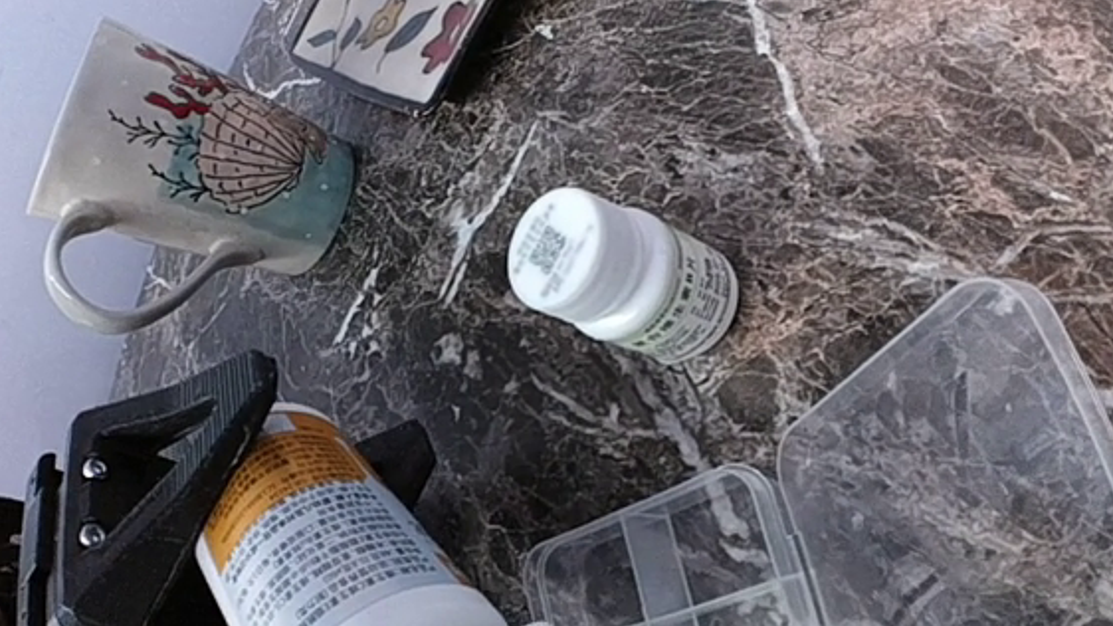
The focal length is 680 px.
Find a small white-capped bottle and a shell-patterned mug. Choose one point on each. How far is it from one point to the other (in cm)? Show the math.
Small white-capped bottle: at (593, 264), depth ≈ 12.4 cm
Shell-patterned mug: at (167, 155), depth ≈ 23.5 cm
Offset across the image ≈ 17.0 cm
Depth offset = 23.5 - 12.4 = 11.1 cm
Total distance = √(offset across the image² + depth offset²) = √(17.0² + 11.1²) = 20.3 cm
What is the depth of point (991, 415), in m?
0.11
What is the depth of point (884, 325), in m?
0.13
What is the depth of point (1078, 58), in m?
0.11
